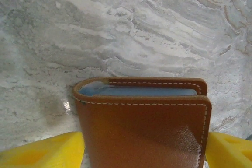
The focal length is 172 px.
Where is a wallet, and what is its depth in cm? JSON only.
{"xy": [144, 124], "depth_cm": 8.6}
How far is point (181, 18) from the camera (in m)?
0.14
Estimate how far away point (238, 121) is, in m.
0.30
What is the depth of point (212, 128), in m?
0.24
